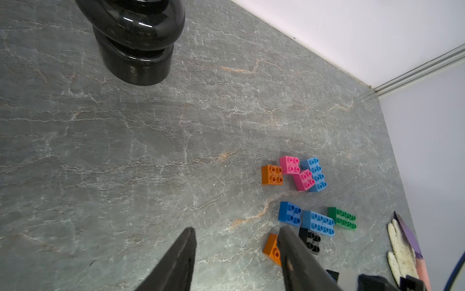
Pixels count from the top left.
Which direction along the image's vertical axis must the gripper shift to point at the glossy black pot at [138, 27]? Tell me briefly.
Up in the wrist-cam view.
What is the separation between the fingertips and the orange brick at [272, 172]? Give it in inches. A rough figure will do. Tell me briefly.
8 in, roughly.
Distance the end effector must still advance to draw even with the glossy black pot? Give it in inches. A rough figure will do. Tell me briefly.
Looks like 5 in.
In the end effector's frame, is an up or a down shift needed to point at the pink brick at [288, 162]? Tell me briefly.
It's down in the gripper's frame.
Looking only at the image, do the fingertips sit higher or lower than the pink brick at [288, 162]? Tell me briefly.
The fingertips are lower in the image.
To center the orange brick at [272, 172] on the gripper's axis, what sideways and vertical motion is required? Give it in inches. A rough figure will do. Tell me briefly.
It's 3 in right and 3 in down.
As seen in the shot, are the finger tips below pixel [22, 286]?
No.
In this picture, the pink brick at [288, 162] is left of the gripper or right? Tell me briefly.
I'd say right.
